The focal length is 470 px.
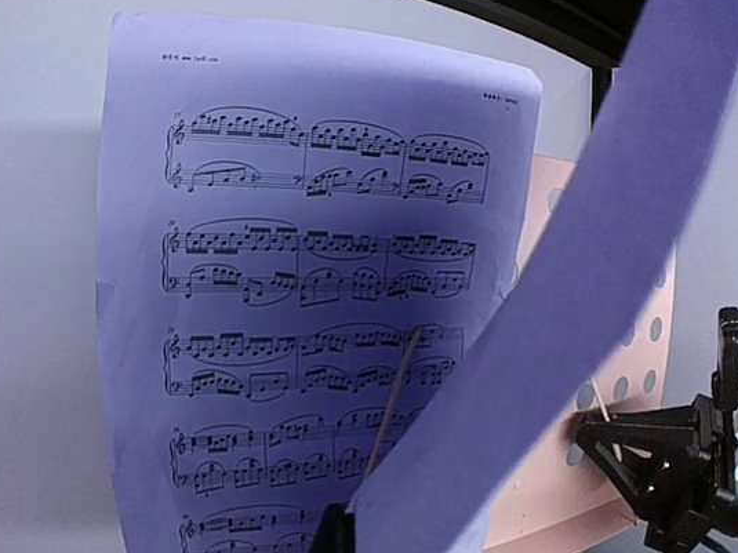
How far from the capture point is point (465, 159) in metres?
0.223

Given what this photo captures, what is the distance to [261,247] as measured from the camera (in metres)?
0.195

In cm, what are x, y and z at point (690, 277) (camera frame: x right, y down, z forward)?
(54.6, 0.4, 67.8)

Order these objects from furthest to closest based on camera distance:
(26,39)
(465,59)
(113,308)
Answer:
(26,39), (465,59), (113,308)

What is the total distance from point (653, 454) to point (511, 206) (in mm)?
180

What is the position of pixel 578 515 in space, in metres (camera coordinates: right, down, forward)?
(0.156, 0.175, 0.296)

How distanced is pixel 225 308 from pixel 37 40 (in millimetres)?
445

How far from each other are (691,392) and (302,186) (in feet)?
2.585

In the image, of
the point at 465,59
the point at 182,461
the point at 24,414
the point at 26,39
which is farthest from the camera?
the point at 24,414

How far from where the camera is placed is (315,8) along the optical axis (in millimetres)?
522

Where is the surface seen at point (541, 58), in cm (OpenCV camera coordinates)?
(29.8, -36.9, 71.4)

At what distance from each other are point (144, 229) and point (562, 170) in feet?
0.780

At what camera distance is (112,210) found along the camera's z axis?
0.165 meters

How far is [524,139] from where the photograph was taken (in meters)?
0.232

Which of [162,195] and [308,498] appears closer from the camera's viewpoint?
[162,195]

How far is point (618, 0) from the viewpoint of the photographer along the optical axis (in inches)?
109.04

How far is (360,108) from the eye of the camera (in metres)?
0.199

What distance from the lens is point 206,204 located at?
18.3cm

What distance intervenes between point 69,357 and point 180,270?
0.405 meters

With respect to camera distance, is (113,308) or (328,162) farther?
(328,162)

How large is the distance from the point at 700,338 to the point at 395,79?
742 mm

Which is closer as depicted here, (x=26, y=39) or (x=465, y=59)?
(x=465, y=59)

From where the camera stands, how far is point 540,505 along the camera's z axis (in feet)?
0.928
